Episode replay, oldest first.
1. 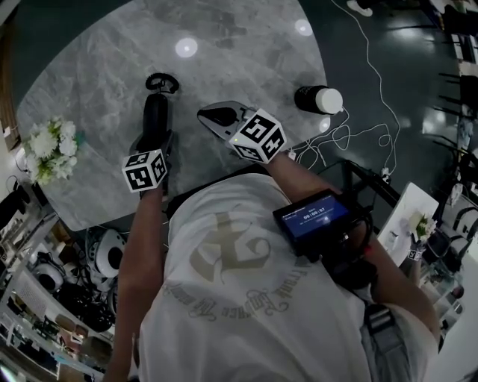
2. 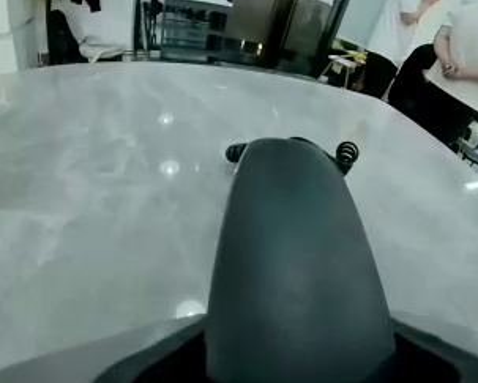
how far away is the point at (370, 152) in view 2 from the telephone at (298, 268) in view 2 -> 30.2cm
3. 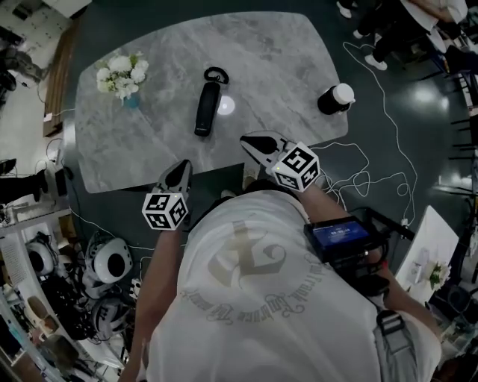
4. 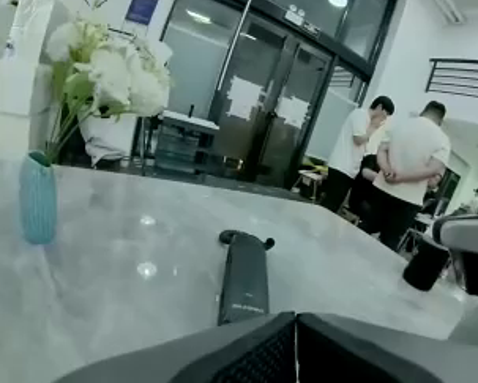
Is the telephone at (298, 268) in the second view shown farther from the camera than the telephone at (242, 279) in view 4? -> Nope
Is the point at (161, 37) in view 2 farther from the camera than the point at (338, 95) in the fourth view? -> Nope
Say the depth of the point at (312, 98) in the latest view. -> 354.3cm
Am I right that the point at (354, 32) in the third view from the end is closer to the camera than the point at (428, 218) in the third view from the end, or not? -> Nope
